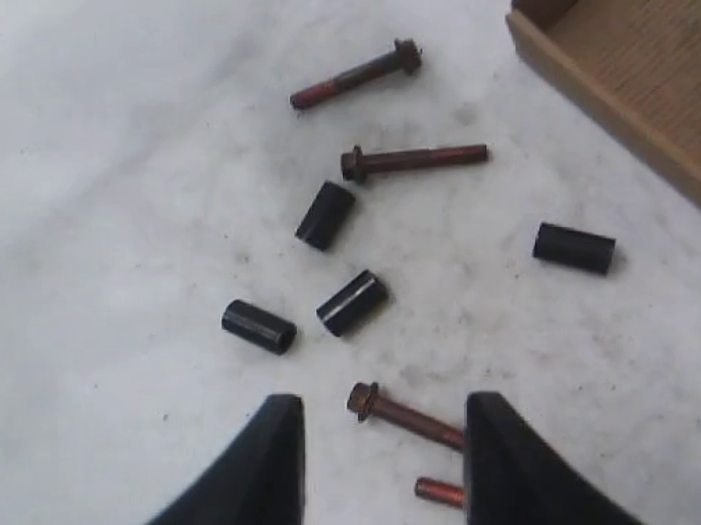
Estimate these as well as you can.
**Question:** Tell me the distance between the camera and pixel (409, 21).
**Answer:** 36.9 cm

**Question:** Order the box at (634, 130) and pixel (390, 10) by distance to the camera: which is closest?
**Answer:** the box at (634, 130)

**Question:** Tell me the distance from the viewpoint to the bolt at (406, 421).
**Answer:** 31.3 cm

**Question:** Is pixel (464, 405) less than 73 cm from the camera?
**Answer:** yes

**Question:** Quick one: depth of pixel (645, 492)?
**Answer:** 28.5 cm

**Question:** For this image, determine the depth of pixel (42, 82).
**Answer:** 43.4 cm

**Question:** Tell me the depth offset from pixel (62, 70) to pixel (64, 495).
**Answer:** -6.4 cm

